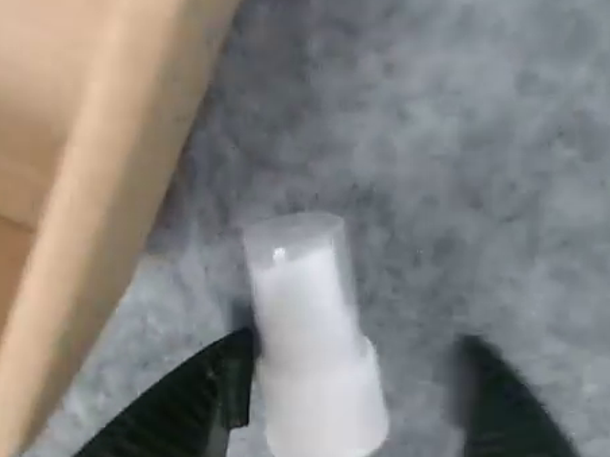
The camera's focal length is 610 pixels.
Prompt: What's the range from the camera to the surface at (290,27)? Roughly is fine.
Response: Close to 10 centimetres.

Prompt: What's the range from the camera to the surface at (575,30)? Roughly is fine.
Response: Close to 10 centimetres.

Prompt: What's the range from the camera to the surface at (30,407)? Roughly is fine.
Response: Close to 6 centimetres.

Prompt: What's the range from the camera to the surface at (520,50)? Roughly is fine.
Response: Close to 10 centimetres.

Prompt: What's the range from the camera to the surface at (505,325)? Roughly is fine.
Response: Close to 12 centimetres.

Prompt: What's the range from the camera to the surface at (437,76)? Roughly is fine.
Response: Close to 11 centimetres.

